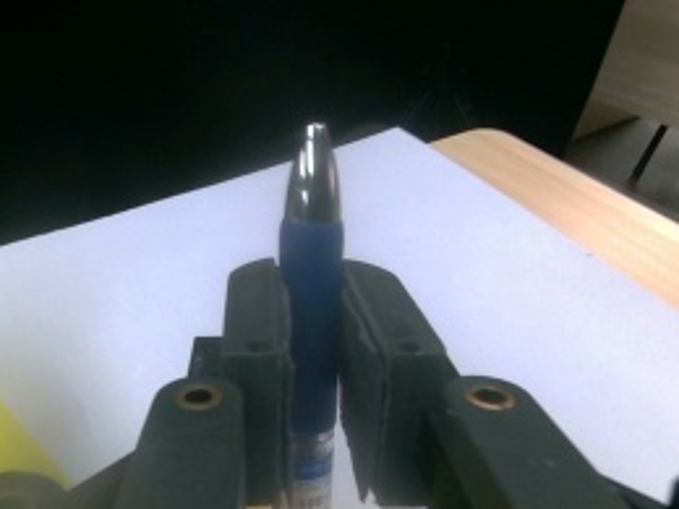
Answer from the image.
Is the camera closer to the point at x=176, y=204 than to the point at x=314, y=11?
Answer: Yes.
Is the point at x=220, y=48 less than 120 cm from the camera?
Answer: Yes.
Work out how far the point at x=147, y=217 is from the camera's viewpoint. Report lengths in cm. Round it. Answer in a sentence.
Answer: It's roughly 40 cm from the lens.
